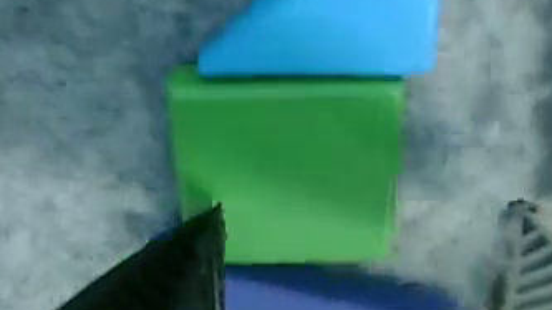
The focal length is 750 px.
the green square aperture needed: 3.5 centimetres
